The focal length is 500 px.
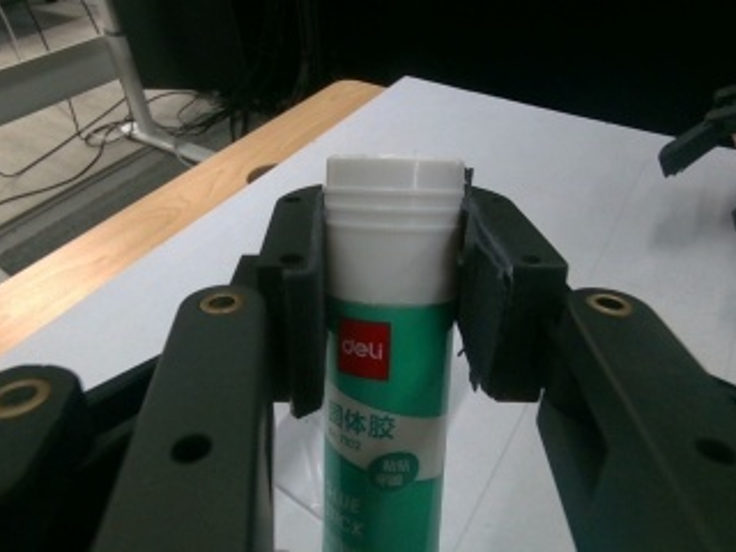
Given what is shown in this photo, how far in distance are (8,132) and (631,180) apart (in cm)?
235.7

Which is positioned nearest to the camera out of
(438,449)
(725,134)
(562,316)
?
(562,316)

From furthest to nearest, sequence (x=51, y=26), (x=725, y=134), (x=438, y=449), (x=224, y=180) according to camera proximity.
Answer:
(x=51, y=26)
(x=224, y=180)
(x=725, y=134)
(x=438, y=449)

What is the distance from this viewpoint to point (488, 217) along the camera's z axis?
3.80 inches

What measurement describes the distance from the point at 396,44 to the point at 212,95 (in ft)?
3.778

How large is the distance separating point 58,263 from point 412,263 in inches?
16.59

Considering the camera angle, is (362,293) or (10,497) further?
(362,293)

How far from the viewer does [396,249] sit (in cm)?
9.8

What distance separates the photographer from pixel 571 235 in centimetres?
40.6

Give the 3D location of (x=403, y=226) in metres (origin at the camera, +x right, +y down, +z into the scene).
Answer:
(0.007, -0.010, 0.097)

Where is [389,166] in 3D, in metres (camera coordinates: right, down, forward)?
(0.004, -0.021, 0.096)

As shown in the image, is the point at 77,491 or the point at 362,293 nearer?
the point at 77,491

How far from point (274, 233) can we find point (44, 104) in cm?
185.6

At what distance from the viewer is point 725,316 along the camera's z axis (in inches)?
13.44

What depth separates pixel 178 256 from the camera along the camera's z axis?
0.393m

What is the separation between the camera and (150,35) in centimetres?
173.9

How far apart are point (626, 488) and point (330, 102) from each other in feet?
2.122

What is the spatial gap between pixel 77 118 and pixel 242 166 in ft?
6.418

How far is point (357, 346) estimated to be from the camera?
10.1 cm

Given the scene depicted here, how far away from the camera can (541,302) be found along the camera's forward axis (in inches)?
3.23

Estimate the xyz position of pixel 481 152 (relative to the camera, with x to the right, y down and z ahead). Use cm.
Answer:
(11.4, -12.4, 50.2)

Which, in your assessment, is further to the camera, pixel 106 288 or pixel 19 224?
pixel 19 224

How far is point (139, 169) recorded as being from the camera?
174.7 cm
